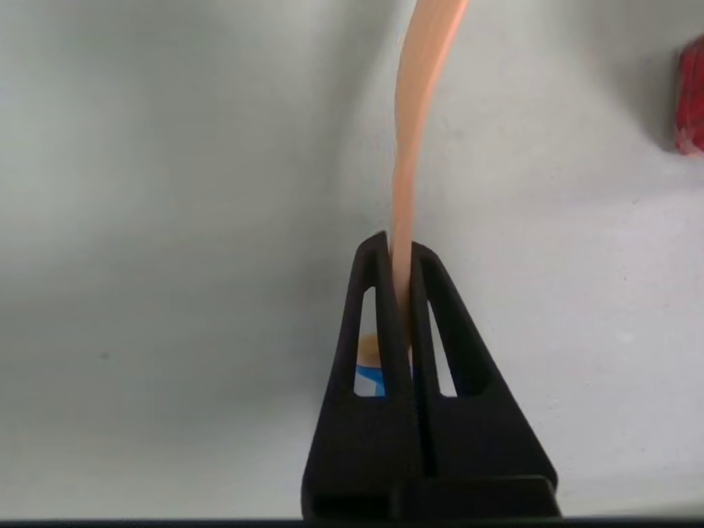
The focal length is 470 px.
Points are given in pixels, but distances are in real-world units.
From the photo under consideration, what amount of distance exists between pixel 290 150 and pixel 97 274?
7.4 centimetres

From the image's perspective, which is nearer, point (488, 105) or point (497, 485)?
point (497, 485)

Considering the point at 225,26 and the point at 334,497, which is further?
the point at 225,26

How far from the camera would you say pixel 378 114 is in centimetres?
14.4

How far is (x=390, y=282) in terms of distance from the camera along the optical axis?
0.116 m

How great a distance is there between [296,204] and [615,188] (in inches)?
3.89

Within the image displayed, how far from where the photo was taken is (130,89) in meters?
0.145

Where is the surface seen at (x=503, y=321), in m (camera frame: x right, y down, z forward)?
(0.048, 0.018, 0.150)

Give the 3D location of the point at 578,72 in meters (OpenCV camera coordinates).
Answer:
(0.068, -0.058, 0.141)

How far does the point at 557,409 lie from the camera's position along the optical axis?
0.503ft

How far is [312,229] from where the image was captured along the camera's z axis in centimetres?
14.9

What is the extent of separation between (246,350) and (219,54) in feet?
0.303

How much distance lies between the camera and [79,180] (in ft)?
0.488

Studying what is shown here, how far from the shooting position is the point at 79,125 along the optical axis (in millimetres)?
147

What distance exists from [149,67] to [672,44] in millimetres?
158

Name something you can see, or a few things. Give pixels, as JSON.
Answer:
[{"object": "slim peach-coloured strip", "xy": [411, 117]}]

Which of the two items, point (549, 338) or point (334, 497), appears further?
point (549, 338)

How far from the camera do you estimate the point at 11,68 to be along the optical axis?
14.5 centimetres
